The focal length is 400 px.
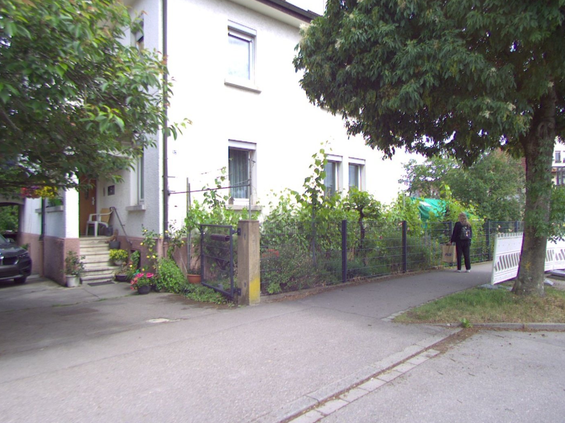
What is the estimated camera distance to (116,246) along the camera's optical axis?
36.6 ft

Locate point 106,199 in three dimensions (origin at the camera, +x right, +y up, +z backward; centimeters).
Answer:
(-558, 36, -1255)

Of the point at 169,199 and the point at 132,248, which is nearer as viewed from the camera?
the point at 169,199

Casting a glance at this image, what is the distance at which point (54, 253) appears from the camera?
1066 cm

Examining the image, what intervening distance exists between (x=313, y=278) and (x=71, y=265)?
606 centimetres

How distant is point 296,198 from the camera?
1225 cm

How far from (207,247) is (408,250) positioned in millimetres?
6049

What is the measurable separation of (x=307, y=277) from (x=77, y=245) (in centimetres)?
613

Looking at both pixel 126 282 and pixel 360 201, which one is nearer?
pixel 126 282

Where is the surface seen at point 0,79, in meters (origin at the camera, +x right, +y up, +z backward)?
(-2.36, 1.06, -3.27)

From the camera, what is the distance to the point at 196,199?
9.84 m

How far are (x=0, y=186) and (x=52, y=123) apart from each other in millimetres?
3029

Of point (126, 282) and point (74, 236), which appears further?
point (74, 236)

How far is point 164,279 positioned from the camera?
28.9 feet

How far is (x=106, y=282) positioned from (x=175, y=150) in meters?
3.71

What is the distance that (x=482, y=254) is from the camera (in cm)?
1339

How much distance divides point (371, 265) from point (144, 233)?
573cm

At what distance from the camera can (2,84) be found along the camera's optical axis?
12.0 ft

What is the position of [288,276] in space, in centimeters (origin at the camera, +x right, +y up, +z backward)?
(10, -113, -722)

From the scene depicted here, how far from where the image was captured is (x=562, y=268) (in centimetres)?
1160

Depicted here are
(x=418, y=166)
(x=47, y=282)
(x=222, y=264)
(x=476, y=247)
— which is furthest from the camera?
(x=418, y=166)

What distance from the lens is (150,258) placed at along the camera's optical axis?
8.71 meters

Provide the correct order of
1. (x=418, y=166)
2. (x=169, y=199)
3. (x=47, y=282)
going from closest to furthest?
1. (x=169, y=199)
2. (x=47, y=282)
3. (x=418, y=166)
